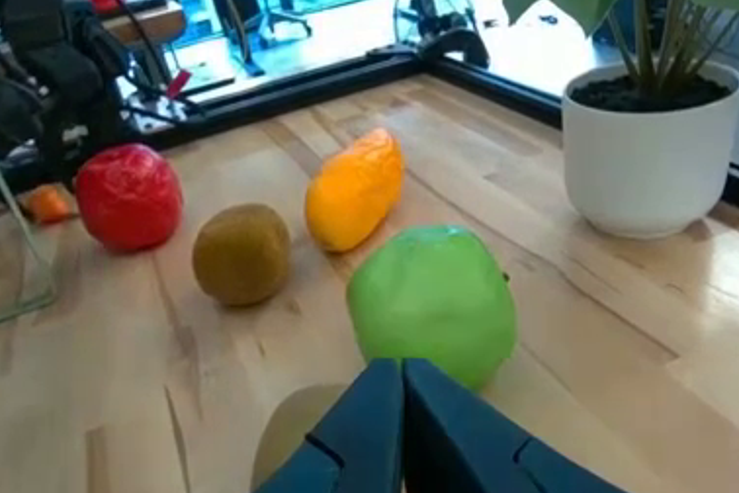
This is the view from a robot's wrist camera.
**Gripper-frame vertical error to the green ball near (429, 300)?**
4.3 cm down

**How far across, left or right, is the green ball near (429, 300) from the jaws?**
2.2 cm to the right

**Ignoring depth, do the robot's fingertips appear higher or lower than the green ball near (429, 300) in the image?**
lower

